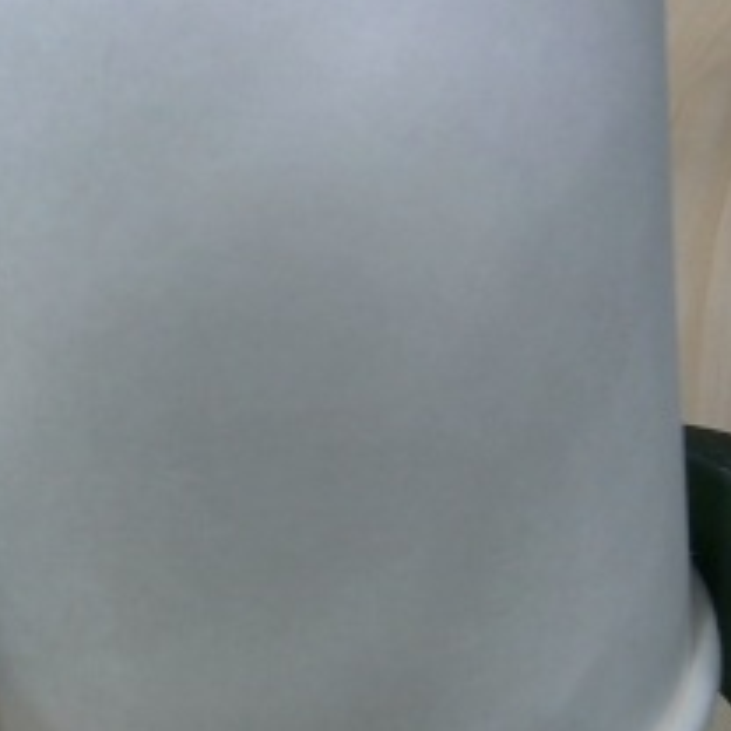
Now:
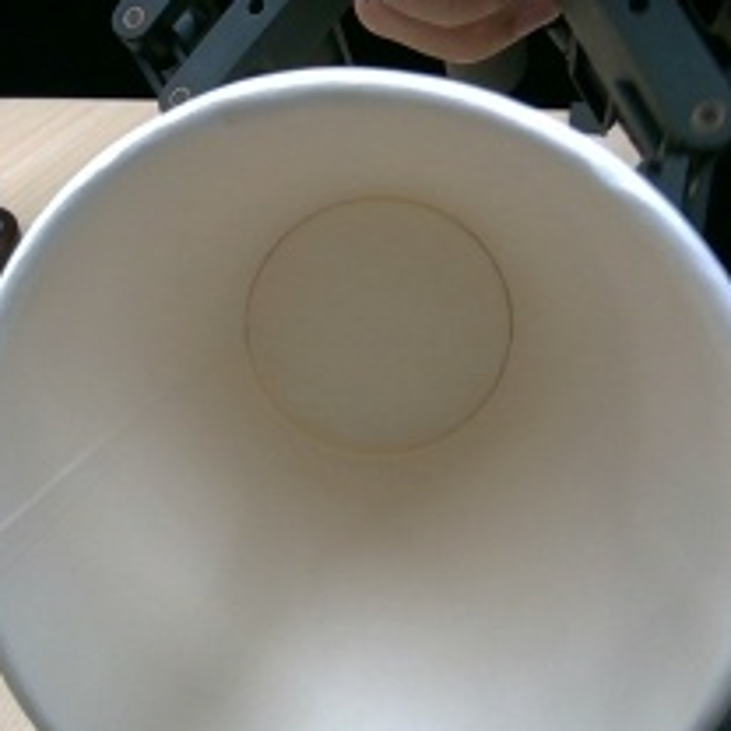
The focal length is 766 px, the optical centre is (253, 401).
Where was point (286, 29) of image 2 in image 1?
out of view
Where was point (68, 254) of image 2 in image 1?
moved
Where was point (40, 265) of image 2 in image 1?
moved
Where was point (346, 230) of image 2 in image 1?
out of view
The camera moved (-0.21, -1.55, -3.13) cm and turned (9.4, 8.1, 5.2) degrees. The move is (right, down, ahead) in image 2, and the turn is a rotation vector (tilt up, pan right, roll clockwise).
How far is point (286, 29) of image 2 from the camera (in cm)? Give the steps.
In image 1: out of view, so can't triangulate
Depth ~ 15.0 cm
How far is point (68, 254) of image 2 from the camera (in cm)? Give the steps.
In image 1: it moved, so can't triangulate
Depth ~ 7.8 cm
